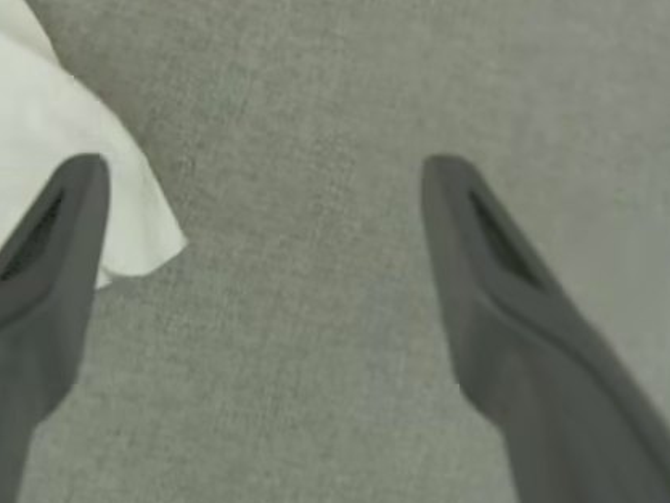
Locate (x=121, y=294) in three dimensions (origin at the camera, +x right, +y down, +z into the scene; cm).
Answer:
(-5.7, 1.1, 20.5)

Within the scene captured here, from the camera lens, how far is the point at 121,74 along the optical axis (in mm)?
192

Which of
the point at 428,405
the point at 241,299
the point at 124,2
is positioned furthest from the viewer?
the point at 428,405

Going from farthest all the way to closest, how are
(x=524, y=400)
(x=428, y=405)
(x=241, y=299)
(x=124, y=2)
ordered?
(x=428, y=405) > (x=241, y=299) > (x=124, y=2) > (x=524, y=400)

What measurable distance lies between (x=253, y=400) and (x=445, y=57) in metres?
0.117

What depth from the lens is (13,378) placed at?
76mm

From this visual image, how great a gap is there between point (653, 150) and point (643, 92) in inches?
0.80

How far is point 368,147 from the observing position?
23.0 centimetres

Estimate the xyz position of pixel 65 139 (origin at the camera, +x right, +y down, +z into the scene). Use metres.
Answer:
(-0.064, -0.026, 0.177)

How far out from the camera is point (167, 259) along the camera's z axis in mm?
205

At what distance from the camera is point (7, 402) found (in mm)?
74

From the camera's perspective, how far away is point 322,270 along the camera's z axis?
9.08 inches

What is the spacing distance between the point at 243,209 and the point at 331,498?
92 mm

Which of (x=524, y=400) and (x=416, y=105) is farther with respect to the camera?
(x=416, y=105)

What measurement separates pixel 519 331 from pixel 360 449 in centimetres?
17.3

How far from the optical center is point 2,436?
0.074 meters

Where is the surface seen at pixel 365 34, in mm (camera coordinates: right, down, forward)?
(9, -63, 223)

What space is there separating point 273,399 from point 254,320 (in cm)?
2.4

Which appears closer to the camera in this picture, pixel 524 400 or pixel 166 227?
pixel 524 400

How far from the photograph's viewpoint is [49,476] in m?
0.206

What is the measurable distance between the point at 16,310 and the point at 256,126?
0.140m

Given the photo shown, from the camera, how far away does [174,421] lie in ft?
0.721

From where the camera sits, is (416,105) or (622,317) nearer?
(416,105)
